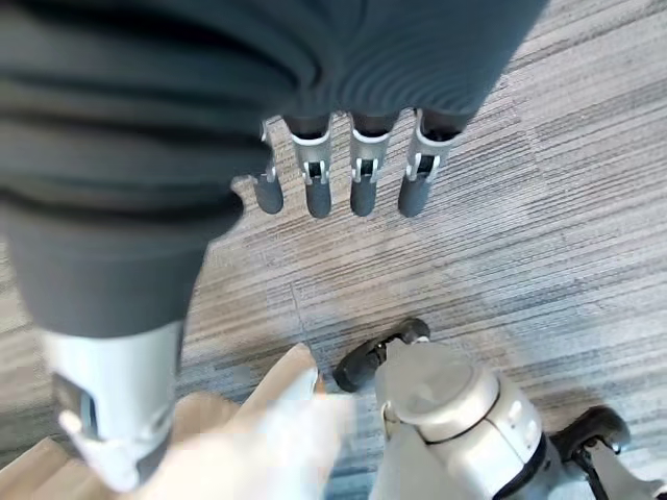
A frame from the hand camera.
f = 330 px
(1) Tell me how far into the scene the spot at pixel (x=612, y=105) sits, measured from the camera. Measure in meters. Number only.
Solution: 0.442
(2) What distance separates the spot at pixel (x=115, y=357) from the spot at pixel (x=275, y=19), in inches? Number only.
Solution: 2.6
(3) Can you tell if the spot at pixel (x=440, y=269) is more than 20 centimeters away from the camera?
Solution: Yes.
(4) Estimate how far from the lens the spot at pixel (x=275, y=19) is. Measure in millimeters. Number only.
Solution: 47
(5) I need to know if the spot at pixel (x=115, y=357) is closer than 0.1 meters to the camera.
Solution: Yes.
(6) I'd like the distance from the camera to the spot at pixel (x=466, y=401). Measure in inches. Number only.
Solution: 7.9
